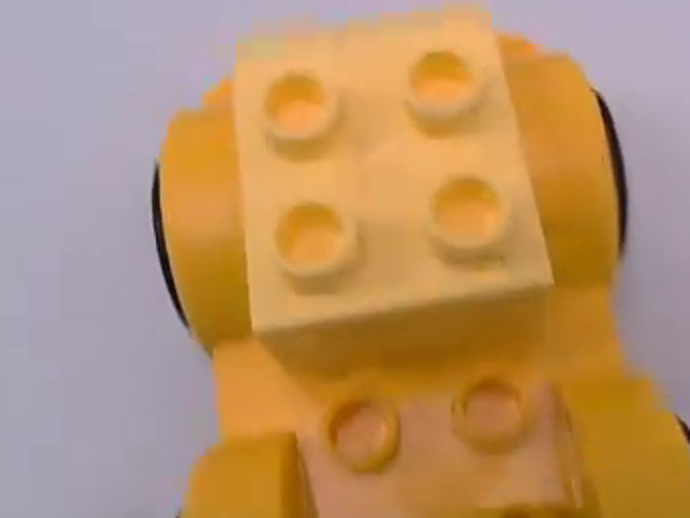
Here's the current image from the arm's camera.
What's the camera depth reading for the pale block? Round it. about 9 centimeters
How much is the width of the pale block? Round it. about 3 centimeters
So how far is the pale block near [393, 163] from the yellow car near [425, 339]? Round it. about 2 centimeters
